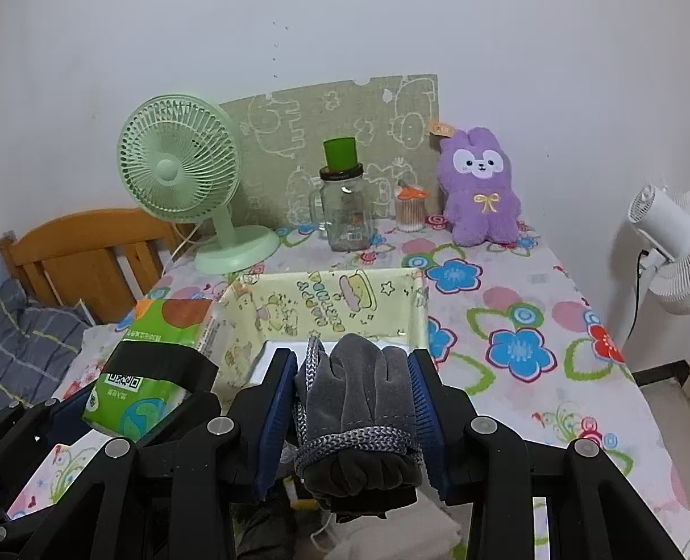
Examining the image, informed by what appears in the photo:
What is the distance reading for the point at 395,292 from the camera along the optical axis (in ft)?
1.131

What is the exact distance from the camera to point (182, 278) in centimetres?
60.5

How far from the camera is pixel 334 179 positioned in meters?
0.534

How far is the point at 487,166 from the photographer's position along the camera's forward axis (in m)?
0.535

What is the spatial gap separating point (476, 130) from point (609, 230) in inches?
16.56

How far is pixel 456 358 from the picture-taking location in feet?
1.159

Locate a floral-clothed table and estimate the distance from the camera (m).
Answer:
(513, 335), 0.366 m

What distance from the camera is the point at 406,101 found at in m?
0.583

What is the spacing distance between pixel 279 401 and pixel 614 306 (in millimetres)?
1008

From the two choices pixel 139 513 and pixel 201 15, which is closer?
pixel 139 513

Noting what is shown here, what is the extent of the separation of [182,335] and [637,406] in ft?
1.264

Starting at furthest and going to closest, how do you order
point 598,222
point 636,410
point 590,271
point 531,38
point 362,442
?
point 590,271
point 598,222
point 531,38
point 636,410
point 362,442

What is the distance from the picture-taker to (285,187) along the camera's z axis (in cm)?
69.9

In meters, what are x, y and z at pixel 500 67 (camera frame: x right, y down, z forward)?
(0.290, -0.395, 0.520)

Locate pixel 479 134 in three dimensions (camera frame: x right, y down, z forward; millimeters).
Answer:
(246, -265, 568)

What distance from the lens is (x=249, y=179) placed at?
696 millimetres

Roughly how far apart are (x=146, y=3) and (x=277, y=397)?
84.1 centimetres

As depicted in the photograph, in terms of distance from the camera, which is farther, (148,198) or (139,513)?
(148,198)
